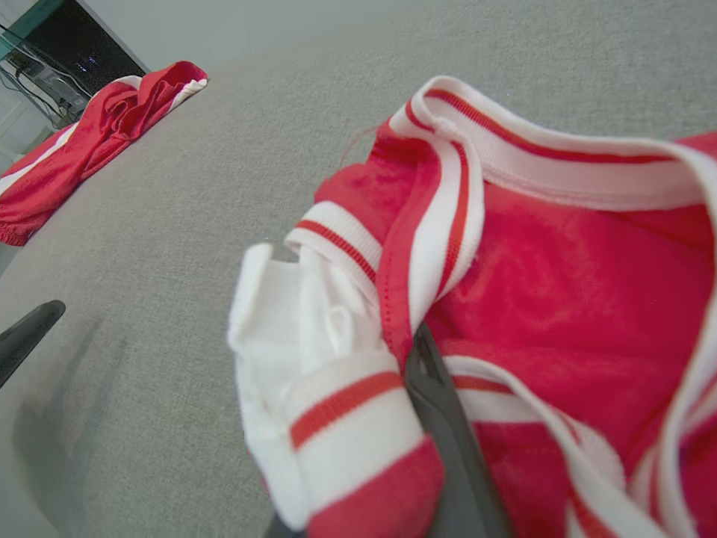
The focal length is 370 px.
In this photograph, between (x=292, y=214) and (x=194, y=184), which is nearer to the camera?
(x=292, y=214)

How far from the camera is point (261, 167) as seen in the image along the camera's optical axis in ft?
0.829

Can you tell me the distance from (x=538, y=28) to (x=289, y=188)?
18.1 cm

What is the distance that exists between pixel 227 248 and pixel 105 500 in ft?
0.451

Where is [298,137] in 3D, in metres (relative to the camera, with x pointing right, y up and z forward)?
(-0.041, 0.089, 0.254)

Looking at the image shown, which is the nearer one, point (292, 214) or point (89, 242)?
point (292, 214)

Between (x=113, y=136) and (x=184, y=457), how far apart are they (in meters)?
0.428

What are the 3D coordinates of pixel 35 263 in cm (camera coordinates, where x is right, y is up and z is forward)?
(-30.4, 0.5, 35.9)

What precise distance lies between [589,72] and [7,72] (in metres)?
1.753

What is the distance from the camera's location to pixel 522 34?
0.215 meters

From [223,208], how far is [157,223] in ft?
0.222

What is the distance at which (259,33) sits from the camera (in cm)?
72.2

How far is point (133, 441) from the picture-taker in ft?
0.613

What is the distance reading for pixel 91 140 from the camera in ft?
1.492

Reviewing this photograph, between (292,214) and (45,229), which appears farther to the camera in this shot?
(45,229)

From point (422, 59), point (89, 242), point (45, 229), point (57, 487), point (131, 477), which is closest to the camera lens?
point (131, 477)

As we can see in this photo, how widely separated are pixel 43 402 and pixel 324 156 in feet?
0.776

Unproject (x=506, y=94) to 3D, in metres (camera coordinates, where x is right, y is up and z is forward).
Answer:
(0.078, 0.092, 0.188)

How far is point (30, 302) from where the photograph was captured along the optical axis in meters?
0.316

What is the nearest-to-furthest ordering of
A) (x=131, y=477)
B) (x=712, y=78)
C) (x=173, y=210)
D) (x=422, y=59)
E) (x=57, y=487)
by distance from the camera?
(x=712, y=78) → (x=131, y=477) → (x=57, y=487) → (x=422, y=59) → (x=173, y=210)

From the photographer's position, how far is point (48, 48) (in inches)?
46.46

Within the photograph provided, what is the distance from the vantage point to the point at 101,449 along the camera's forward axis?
19.6cm

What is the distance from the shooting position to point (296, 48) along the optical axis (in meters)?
0.365
